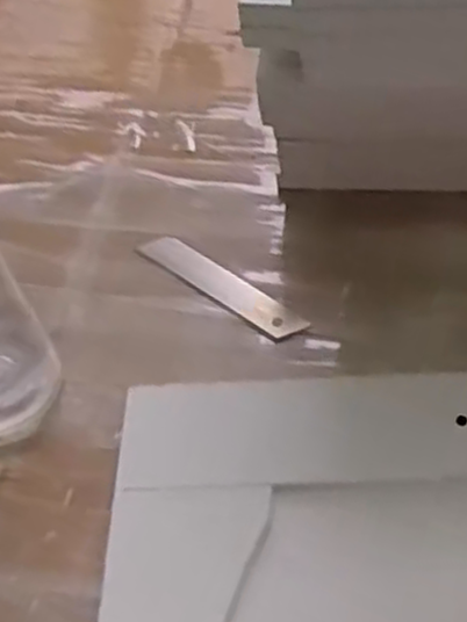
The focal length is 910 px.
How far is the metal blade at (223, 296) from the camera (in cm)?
45.7
